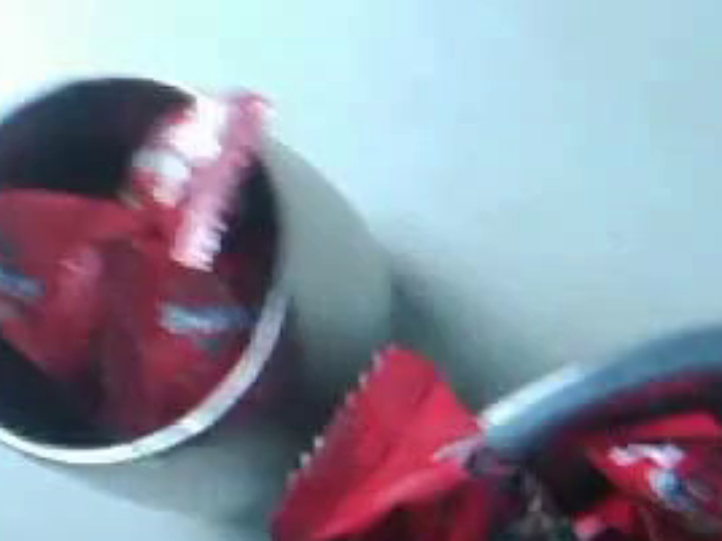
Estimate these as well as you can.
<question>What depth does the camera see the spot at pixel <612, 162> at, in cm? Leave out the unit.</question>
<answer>28.3</answer>
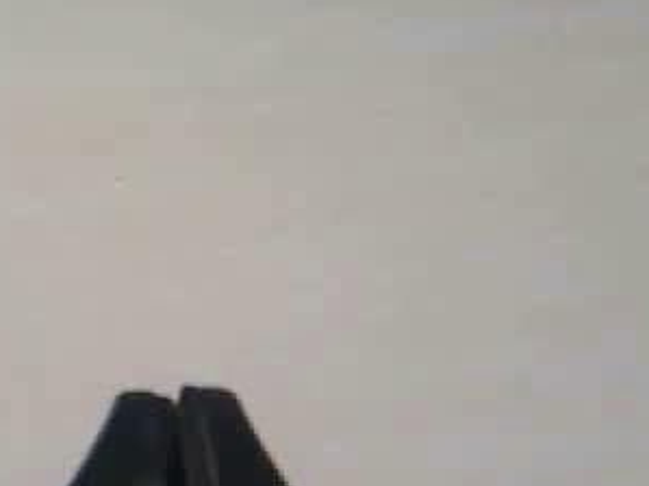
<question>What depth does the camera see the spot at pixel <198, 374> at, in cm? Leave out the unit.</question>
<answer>36.7</answer>
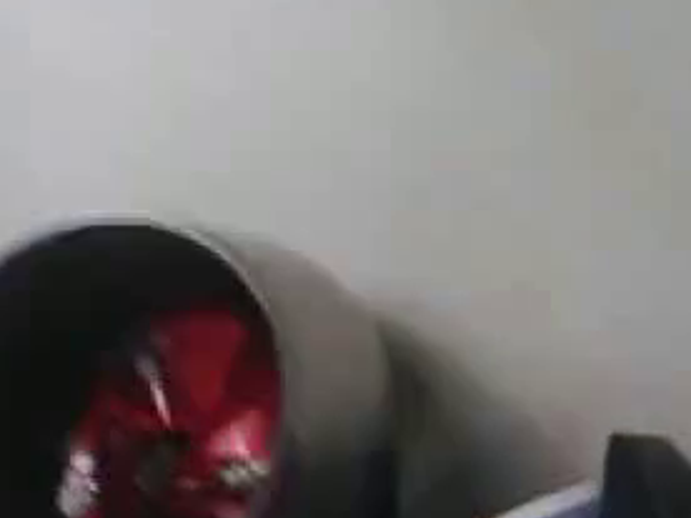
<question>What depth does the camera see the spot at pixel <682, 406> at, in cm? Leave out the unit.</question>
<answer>25.0</answer>
